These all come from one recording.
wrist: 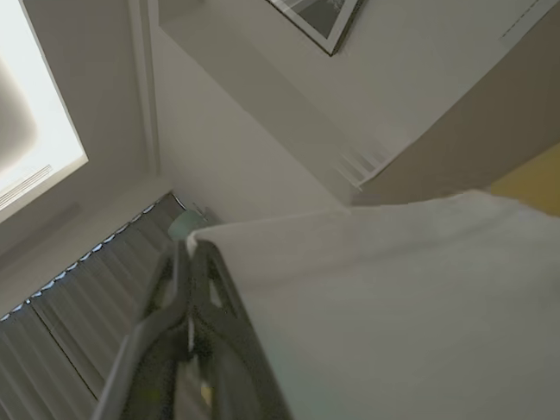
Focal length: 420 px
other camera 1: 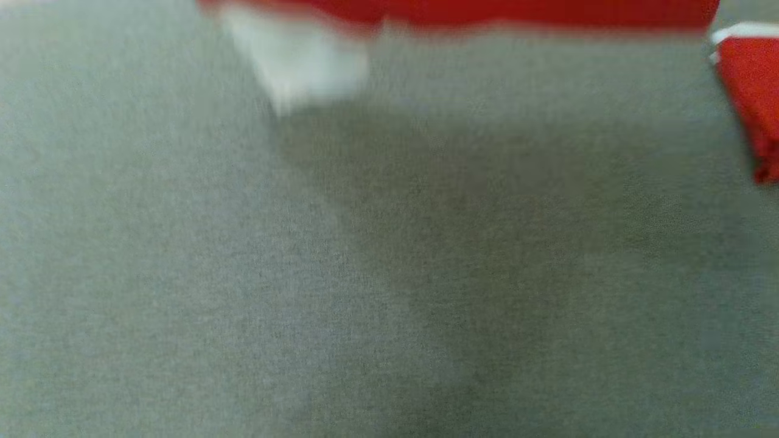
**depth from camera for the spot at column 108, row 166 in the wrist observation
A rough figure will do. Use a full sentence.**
From the lens, the spot at column 108, row 166 in the wrist observation is about 3.1 m away.

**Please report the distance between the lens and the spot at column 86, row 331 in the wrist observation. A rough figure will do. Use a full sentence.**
The distance between the lens and the spot at column 86, row 331 in the wrist observation is 3.1 m.

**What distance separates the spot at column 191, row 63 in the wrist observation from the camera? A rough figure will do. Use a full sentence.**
The image puts the spot at column 191, row 63 in the wrist observation at a depth of 2.0 m.

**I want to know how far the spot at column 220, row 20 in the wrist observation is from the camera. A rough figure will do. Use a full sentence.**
Along the camera's viewing axis, the spot at column 220, row 20 in the wrist observation is 2.1 m out.

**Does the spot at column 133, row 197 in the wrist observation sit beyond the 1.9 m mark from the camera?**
yes

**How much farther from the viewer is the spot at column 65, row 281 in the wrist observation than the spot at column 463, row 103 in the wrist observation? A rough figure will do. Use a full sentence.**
The front-to-back separation from the spot at column 463, row 103 in the wrist observation back to the spot at column 65, row 281 in the wrist observation is 2.0 m.

